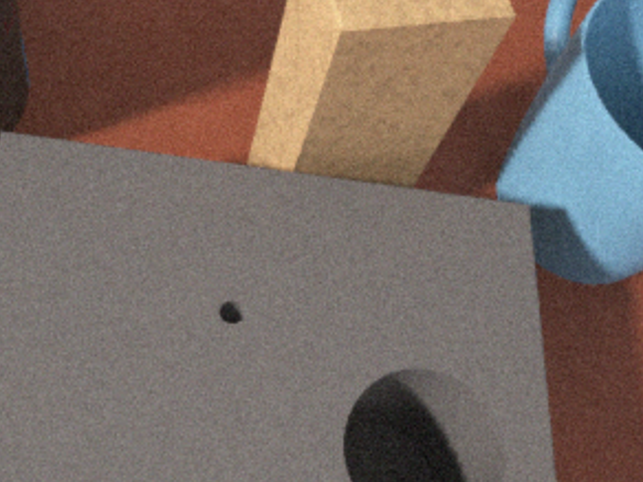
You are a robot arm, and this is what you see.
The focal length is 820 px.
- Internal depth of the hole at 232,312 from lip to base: 0.5 inches
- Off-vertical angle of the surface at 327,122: 0 degrees
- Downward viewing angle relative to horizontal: 60 degrees
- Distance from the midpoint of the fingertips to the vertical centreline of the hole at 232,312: 2.6 inches
